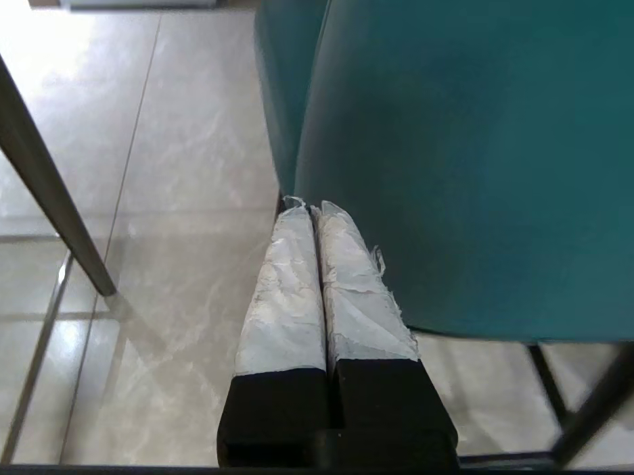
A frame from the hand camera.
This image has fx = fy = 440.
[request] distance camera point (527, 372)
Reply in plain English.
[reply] The depth is 861 millimetres.
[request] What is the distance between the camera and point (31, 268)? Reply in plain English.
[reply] Point (31, 268) sits about 890 millimetres away.
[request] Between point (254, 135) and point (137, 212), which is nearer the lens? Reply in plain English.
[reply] Point (137, 212), I think.
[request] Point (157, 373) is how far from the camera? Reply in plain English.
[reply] Somewhere near 780 millimetres.
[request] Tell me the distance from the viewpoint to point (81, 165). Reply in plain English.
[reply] About 1123 millimetres.
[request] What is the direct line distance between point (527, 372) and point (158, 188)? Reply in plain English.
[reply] Roughly 910 millimetres in a straight line.
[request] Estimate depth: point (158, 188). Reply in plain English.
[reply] It's 1094 millimetres away.
